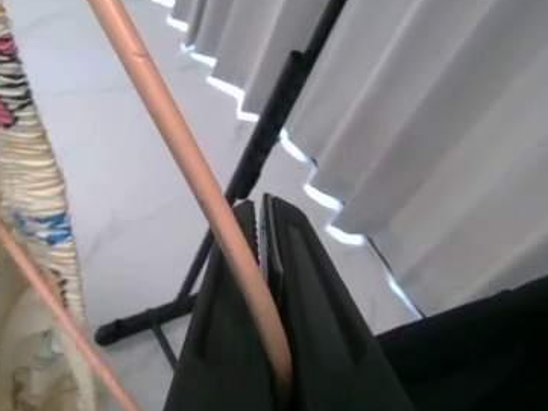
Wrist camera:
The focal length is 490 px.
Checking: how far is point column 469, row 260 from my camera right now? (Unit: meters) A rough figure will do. 1.3
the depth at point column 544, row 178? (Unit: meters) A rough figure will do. 1.1
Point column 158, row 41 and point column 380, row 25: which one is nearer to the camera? point column 380, row 25
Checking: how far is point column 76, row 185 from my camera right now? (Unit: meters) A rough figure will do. 1.3
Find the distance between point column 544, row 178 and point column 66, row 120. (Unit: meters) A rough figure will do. 1.3
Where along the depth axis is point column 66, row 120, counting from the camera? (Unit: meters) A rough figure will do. 1.4
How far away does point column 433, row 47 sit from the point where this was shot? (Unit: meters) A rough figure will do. 1.3
